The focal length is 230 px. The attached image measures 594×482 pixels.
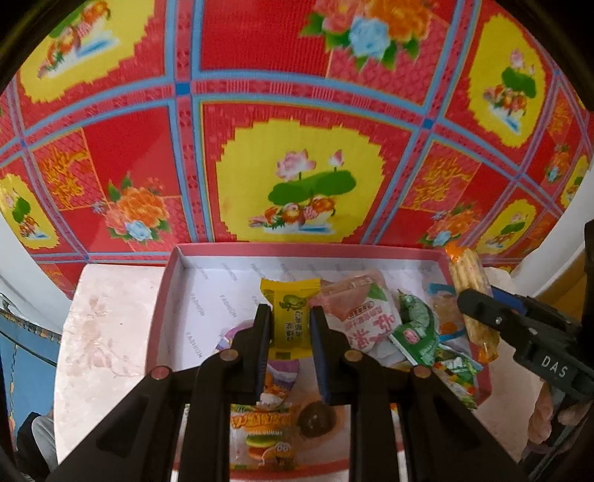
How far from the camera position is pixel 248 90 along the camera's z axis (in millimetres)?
94

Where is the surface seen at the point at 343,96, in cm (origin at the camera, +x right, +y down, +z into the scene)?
(3.0, -8.5, 9.9)

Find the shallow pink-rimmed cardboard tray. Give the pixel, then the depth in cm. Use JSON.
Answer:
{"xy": [163, 297], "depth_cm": 15.0}

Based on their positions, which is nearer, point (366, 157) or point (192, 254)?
point (366, 157)

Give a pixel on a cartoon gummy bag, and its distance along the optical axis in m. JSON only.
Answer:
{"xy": [264, 434], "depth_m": 0.105}

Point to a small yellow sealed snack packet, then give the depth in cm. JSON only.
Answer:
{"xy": [290, 315], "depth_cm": 11.6}

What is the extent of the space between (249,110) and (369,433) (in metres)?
0.145

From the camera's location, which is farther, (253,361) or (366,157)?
(366,157)

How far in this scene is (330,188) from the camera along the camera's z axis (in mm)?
151

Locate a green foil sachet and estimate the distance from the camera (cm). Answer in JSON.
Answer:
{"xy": [416, 330], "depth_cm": 14.7}

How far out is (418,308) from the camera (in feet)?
0.532

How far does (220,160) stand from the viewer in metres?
0.126

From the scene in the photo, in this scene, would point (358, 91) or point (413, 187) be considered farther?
point (413, 187)

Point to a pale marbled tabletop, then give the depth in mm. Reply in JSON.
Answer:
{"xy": [104, 334], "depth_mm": 140}

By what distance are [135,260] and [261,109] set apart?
0.593 feet

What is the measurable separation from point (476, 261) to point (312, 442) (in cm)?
17.8

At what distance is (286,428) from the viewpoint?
0.111 meters

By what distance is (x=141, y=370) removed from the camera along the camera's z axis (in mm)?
133

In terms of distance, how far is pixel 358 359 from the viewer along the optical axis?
0.075 m

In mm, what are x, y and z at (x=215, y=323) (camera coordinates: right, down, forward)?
(-57, 57, 169)

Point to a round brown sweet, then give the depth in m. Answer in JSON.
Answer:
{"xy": [316, 419], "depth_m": 0.124}

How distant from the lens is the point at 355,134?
0.119 m

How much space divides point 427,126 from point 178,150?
15.8 cm
